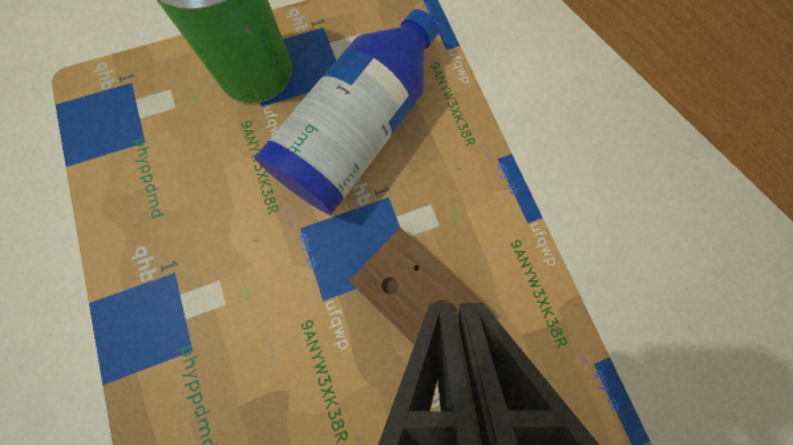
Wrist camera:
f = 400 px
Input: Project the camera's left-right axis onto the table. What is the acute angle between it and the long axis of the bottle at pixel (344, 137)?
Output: around 56°
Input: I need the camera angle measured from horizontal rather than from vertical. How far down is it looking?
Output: around 78°
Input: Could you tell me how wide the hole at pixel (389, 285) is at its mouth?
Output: around 1.3 centimetres
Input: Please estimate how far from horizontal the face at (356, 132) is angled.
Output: around 38°
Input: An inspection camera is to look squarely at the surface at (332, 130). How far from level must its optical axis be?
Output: around 75°
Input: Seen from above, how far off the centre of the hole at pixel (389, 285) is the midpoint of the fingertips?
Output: around 2.5 centimetres
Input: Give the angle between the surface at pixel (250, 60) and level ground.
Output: around 90°
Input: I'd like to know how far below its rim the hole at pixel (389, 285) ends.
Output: around 0.9 centimetres
